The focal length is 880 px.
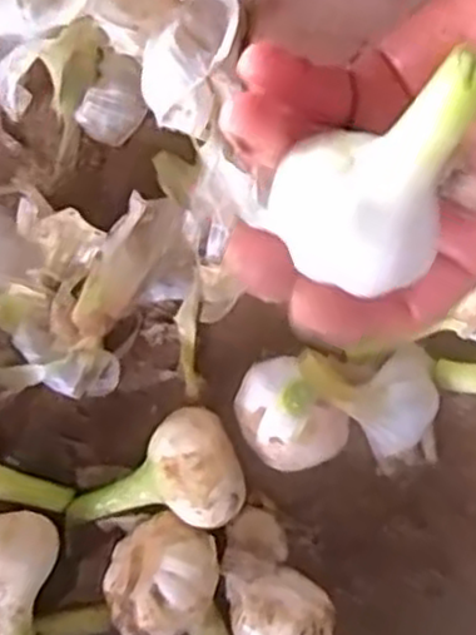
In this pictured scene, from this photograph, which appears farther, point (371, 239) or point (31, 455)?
point (31, 455)

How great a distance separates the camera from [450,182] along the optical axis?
0.719 ft

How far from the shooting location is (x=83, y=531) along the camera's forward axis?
379 mm

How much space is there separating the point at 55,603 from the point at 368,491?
140mm

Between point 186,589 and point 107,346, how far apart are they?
11.2 centimetres

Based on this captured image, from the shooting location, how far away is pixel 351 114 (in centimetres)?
26.4

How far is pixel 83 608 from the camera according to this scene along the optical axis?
37.1 centimetres

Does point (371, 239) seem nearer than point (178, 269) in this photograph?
Yes

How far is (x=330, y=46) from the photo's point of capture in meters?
0.37

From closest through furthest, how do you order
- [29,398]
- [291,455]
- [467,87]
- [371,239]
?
[467,87] → [371,239] → [291,455] → [29,398]

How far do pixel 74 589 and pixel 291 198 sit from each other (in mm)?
226

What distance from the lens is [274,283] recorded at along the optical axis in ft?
0.80

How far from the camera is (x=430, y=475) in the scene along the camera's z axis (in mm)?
380

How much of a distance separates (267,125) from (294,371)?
152mm

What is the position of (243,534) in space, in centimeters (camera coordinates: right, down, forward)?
(0.3, 9.1, 37.1)

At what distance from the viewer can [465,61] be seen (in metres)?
0.19

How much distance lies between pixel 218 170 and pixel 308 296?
0.14m

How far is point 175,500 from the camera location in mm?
349

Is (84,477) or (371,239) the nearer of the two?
(371,239)

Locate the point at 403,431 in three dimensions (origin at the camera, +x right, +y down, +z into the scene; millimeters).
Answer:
(68, 47, 361)

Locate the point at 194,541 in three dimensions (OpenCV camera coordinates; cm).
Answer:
(-1.7, 8.8, 34.8)

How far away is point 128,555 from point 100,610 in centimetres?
3.3

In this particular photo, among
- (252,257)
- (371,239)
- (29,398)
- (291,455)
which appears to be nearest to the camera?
(371,239)
